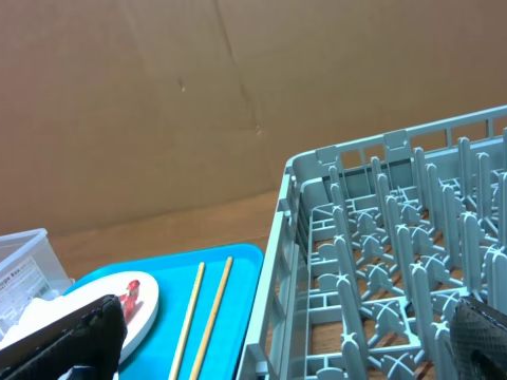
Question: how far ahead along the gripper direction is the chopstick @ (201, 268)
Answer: 11.8 inches.

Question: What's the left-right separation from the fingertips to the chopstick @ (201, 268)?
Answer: Roughly 4.6 inches to the left for the chopstick @ (201, 268).

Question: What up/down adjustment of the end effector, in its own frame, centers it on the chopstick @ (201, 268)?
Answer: The gripper's vertical error to the chopstick @ (201, 268), expressed in its own frame, is 8.5 inches down.

